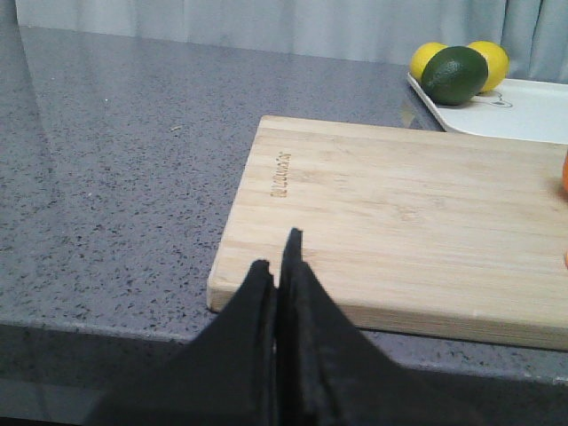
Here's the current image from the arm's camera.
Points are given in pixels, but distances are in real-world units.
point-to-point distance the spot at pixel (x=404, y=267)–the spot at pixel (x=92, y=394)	159 mm
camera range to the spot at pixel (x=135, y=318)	196 mm
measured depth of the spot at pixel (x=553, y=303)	204 mm
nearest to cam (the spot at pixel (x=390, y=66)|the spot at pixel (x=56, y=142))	the spot at pixel (x=56, y=142)
